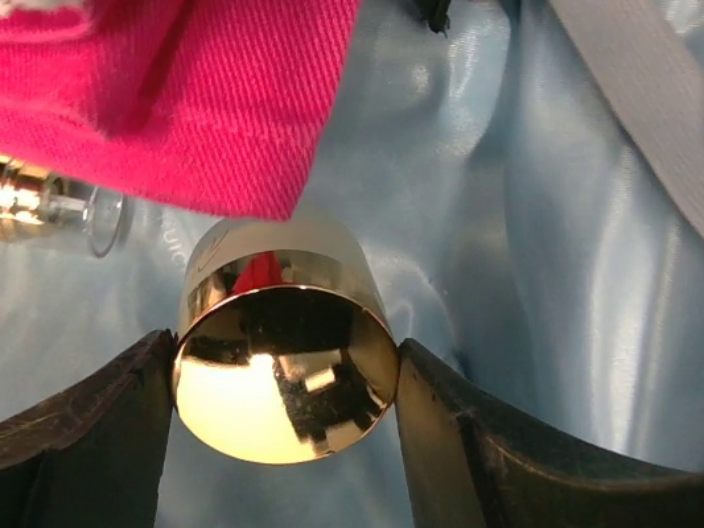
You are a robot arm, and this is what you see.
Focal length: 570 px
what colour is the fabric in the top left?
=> it's bright pink.
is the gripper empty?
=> no, it's holding something between its fingers.
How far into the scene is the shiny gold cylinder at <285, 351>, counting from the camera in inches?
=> 5 in
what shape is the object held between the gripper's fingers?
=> it's a cylinder with a round, flat end.
